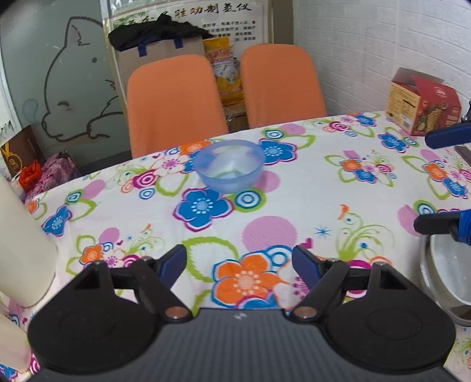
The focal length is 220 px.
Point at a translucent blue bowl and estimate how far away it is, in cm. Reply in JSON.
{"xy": [228, 166], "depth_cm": 32.9}
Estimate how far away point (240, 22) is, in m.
0.933
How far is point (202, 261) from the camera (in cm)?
22.3
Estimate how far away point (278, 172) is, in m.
0.324
